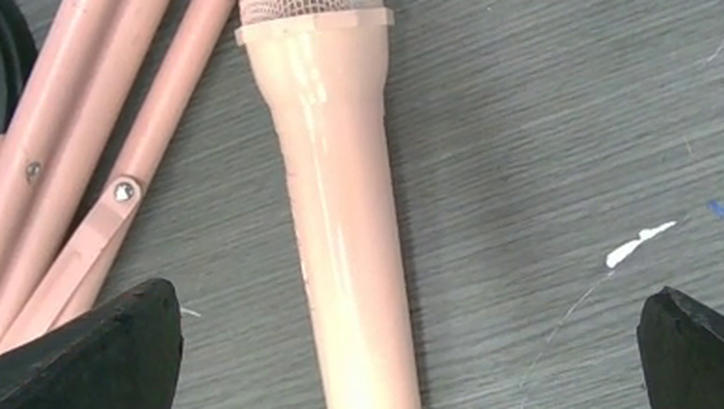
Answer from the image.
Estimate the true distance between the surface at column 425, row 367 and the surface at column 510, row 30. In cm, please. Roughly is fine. 12 cm
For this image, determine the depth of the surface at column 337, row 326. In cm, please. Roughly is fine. 26 cm
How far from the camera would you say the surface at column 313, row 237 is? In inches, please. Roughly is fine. 10 in
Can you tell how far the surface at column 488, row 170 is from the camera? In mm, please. 278 mm
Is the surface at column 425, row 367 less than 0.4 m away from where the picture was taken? yes
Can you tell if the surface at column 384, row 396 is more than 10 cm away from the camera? yes
